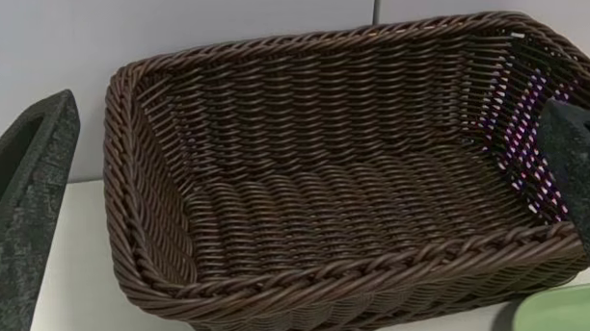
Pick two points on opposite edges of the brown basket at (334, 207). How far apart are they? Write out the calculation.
True size: about 18.8 cm
Edge pixels: (375, 26), (423, 317)
Apparent size = sqrt((423 - 375)^2 + (317 - 26)^2) = 295 px
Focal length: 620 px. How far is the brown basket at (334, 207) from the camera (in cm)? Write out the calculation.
Distance from the camera = focal length * true size / apparent size = 620 * 18.8 / 295 = 39.5 cm
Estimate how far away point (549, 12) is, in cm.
44.2
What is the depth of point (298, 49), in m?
0.409
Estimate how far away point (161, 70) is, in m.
0.399
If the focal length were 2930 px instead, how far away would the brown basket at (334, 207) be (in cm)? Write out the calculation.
Distance from the camera = focal length * true size / apparent size = 2930 * 18.8 / 295 = 186.7 cm
